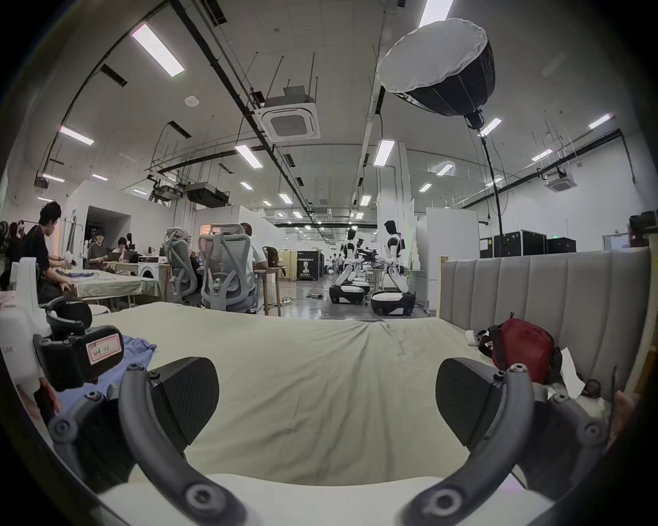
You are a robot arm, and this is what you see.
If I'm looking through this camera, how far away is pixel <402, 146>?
About 560.1cm.
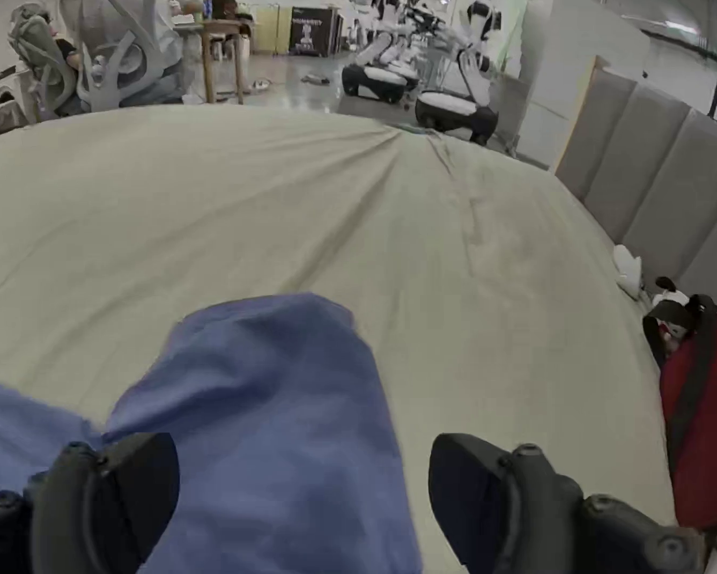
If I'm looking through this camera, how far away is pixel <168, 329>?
About 19.5cm.
